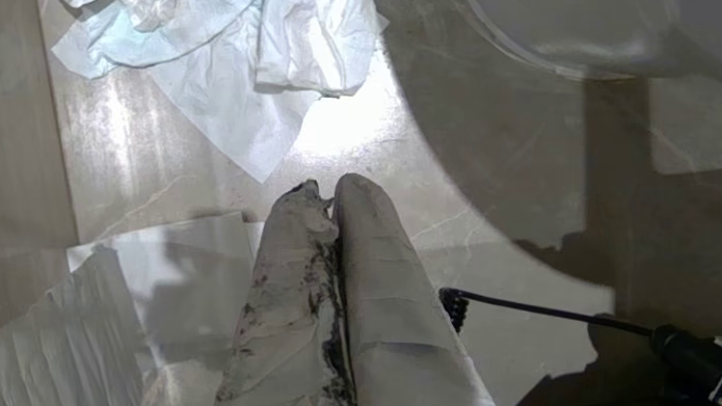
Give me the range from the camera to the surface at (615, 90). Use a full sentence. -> The estimated depth of the surface at (615, 90) from the camera is 0.644 m.
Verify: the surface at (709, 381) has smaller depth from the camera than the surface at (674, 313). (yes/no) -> yes
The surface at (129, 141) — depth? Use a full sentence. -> The camera is separated from the surface at (129, 141) by 0.597 m.
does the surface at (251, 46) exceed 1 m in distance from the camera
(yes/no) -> no
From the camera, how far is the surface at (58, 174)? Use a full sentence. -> From where the picture was taken, the surface at (58, 174) is about 0.575 m away.
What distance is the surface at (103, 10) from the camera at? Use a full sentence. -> The distance from the camera to the surface at (103, 10) comes out to 0.572 m.
